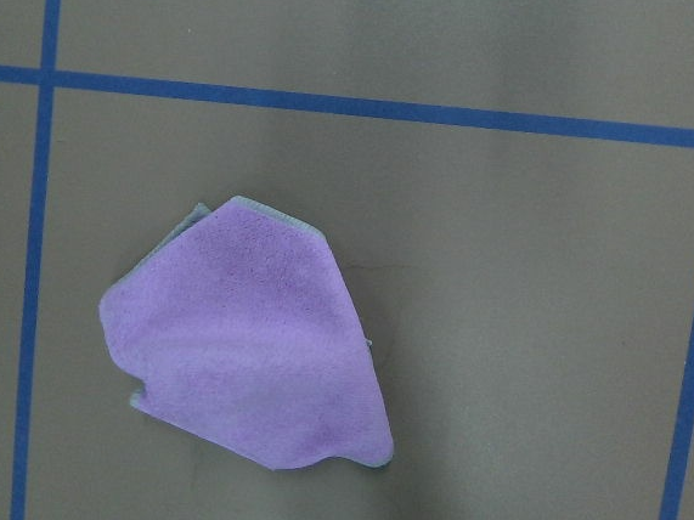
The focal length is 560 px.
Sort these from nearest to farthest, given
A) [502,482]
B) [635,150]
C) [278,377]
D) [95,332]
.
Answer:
[278,377] → [635,150] → [502,482] → [95,332]

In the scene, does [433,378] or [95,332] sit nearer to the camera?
[433,378]

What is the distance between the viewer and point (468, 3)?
0.314m

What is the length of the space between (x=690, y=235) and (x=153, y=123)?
12.58 inches

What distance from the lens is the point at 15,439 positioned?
375 mm

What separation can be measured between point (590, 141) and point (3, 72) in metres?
0.360

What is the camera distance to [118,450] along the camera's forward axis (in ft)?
1.199

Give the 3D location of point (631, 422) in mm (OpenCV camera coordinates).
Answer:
(164, 93, 323)

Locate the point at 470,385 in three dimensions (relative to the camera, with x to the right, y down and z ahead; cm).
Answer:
(7.3, 7.4, 33.3)

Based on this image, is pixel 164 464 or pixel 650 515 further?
pixel 164 464

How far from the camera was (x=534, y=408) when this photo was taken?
32.9cm

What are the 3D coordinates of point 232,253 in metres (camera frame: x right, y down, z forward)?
(-0.066, -0.004, 0.326)

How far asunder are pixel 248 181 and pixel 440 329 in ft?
0.477

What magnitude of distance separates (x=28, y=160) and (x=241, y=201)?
5.78 inches

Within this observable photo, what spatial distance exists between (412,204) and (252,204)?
0.306ft

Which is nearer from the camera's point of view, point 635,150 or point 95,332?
point 635,150

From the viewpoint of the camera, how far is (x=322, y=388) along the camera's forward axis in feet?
0.976

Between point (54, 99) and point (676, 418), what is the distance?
0.419m

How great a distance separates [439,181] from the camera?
12.79 inches

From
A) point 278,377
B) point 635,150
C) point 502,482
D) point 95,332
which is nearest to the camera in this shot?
point 278,377

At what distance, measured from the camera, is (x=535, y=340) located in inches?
12.84

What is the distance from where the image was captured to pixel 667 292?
1.030ft

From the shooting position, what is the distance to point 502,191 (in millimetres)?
321
